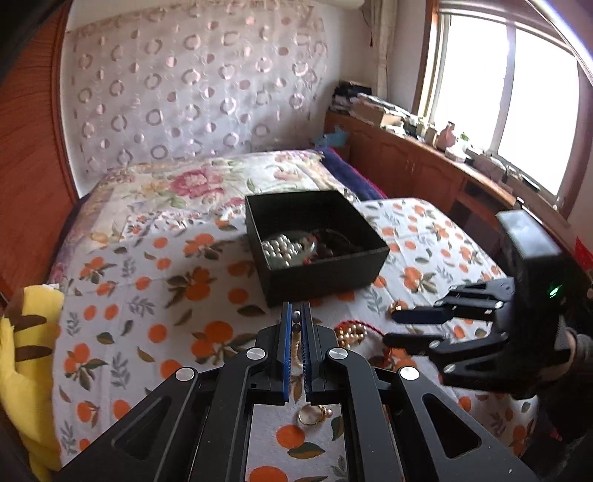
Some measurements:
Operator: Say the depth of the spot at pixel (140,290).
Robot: Somewhere near 21.2 centimeters.
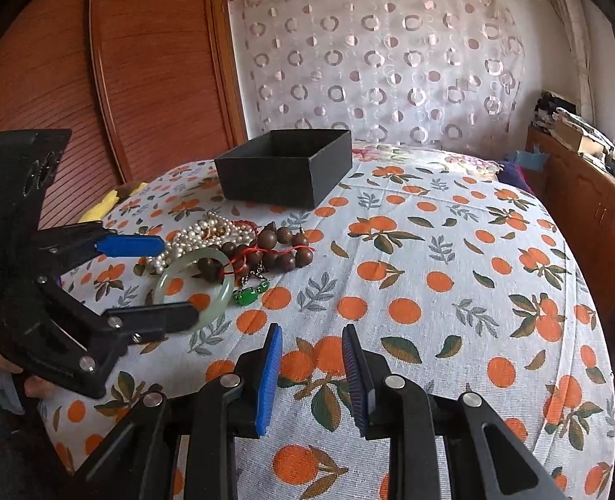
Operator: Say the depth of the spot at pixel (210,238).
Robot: Somewhere near 23.8 centimeters.
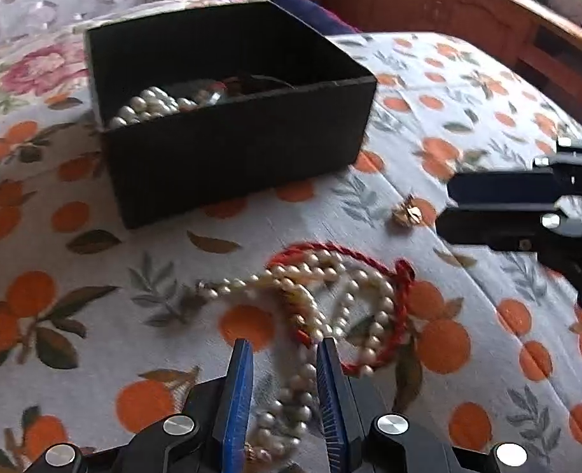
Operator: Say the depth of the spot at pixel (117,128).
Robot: Somewhere near 12.9 centimeters.
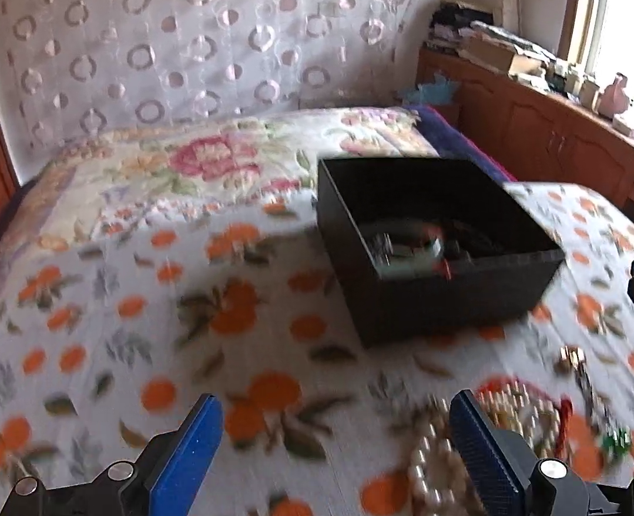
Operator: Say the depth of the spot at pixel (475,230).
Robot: Somewhere near 25.9 centimeters.
